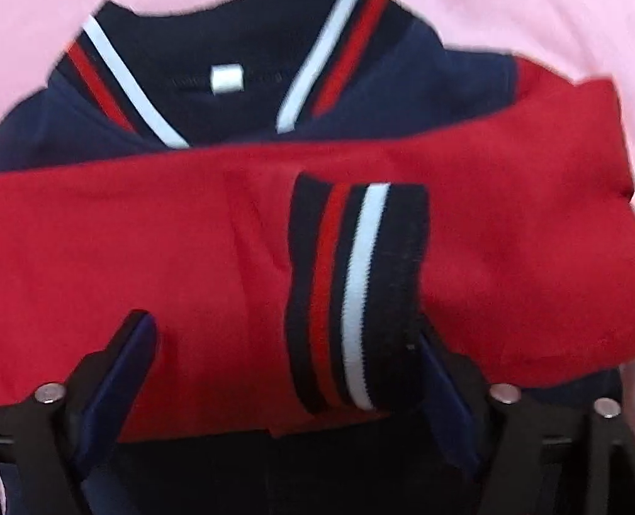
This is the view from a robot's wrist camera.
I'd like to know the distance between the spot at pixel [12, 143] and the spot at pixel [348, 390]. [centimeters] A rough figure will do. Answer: About 19cm
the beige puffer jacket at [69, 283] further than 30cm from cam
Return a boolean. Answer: Not found
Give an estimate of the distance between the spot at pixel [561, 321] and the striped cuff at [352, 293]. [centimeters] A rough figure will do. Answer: About 9cm
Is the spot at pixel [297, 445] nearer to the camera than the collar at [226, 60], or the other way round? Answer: The spot at pixel [297, 445]
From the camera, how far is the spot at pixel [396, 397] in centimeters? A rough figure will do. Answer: About 11cm
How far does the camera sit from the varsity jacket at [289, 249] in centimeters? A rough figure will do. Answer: About 12cm
